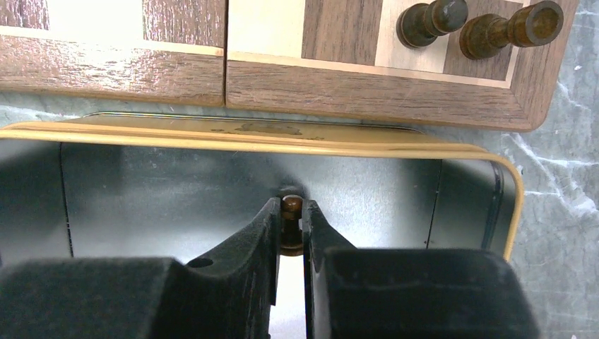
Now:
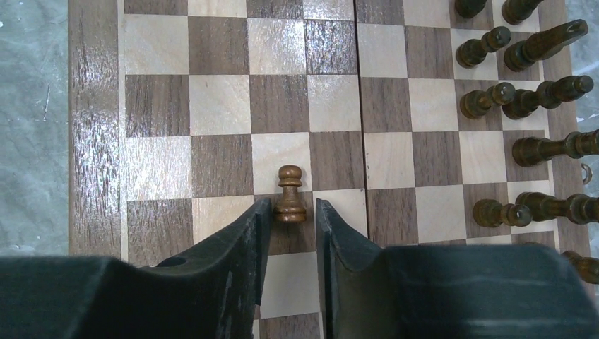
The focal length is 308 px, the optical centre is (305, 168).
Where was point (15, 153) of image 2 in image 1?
out of view
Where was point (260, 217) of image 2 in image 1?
on the gripper
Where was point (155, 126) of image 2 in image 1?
out of view
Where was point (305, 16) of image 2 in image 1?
out of view
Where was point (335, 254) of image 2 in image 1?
on the gripper
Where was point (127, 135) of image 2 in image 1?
out of view
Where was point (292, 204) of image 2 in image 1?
moved
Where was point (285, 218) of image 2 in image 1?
moved
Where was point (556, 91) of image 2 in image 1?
out of view
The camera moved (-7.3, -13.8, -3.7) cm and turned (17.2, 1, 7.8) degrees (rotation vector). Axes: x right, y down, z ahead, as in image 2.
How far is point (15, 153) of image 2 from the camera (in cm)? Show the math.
Same point in image 1: out of view, so can't triangulate
Estimated depth ≈ 15.9 cm
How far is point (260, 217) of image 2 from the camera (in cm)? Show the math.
Same point in image 1: it moves with the camera, so can't triangulate
Estimated depth ≈ 11.9 cm
